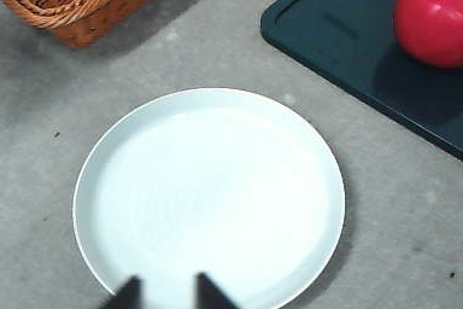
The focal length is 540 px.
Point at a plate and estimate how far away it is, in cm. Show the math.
Pixel: (214, 181)
Edge pixels: (73, 221), (343, 190)
Span in pixels = √((343 - 73)² + (221 - 190)²) = 272 px
Real span ≈ 18.5 cm
Depth = focal length × real span / span in pixels = 540 × 18.5 / 272 = 36.7 cm
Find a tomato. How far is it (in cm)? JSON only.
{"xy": [455, 9], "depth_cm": 36.9}
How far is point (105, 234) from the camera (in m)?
0.381
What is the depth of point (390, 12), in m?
0.459
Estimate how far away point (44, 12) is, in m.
0.431
